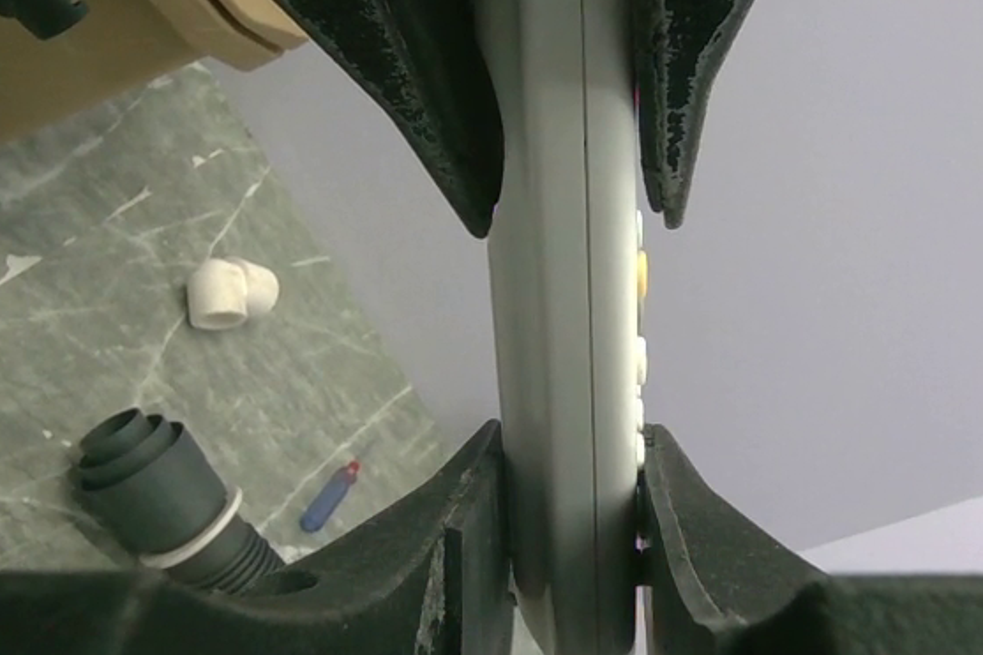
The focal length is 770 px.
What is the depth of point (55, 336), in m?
0.397
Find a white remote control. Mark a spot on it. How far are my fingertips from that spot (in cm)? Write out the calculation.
Where the fingertips would meet: at (575, 431), depth ≈ 14.9 cm
White remote control: at (567, 258), depth ≈ 9.9 cm
Forward = object depth − fingertip depth = 9.9 − 14.9 = -5.0 cm
Right of the fingertips ≈ 0.1 cm
Down from the fingertips ≈ -2.9 cm
Straight-line distance = √(forward² + right² + down²) = √((-5.0)² + 0.1² + (-2.9)²) = 5.8 cm
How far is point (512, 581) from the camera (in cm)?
13.0
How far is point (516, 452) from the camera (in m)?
0.116
